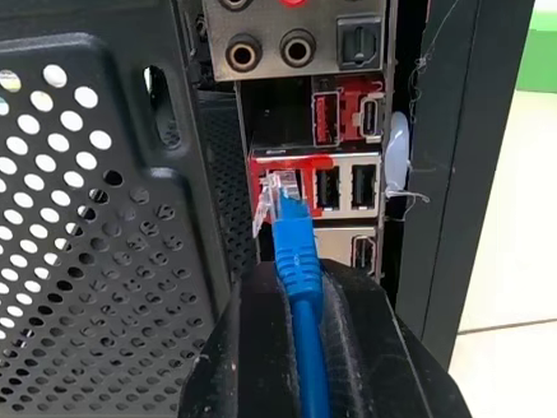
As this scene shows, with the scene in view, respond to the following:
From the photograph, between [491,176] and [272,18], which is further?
[491,176]

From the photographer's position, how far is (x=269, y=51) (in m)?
0.108

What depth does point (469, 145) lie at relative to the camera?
12.1 centimetres

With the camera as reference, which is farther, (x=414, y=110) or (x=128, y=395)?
(x=128, y=395)

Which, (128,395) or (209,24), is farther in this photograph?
(128,395)

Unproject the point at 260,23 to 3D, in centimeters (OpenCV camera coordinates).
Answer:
(-0.4, -3.8, 10.5)

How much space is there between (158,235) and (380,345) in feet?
0.269

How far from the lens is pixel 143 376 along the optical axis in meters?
0.172

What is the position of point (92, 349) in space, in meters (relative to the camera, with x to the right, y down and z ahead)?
(-0.063, 0.048, 0.165)

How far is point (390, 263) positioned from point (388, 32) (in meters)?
0.068

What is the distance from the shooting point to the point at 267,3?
0.102 meters

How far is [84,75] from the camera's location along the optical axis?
0.107 meters

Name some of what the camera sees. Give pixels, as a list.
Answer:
- blue ethernet cable (293,261)

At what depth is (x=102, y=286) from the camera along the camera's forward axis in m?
0.147

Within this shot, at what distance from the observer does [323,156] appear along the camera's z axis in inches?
4.90

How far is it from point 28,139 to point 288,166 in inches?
2.48

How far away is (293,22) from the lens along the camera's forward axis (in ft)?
0.345
